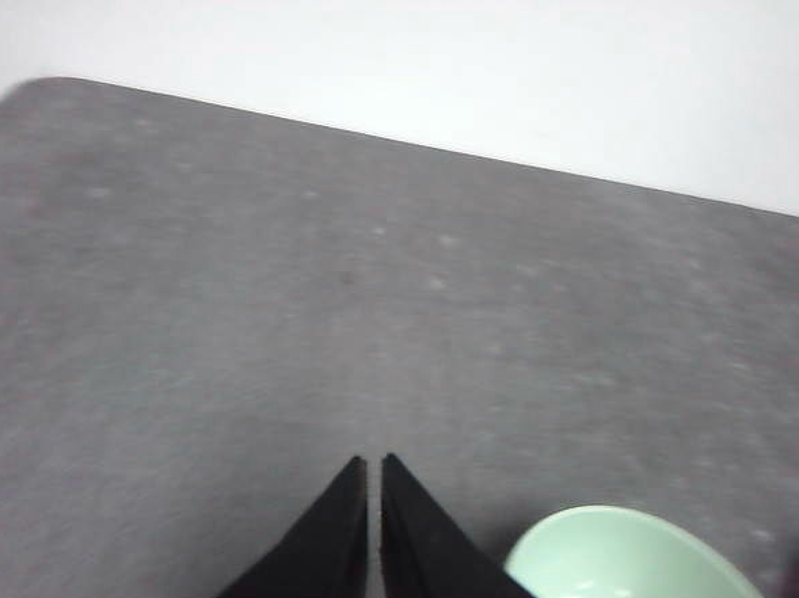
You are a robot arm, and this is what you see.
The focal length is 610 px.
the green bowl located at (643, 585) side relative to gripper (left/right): Right.
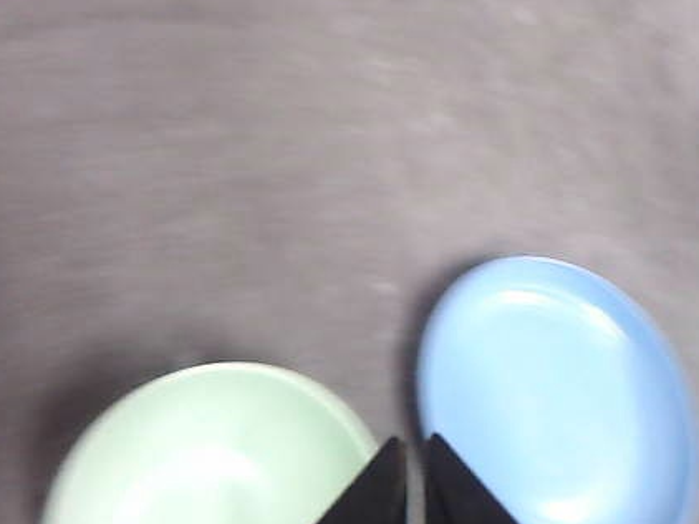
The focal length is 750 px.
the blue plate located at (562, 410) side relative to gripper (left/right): Right.
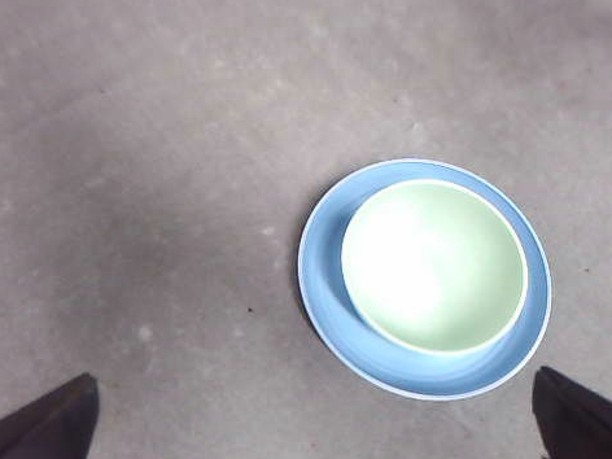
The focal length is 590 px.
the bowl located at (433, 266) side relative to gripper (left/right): Right.
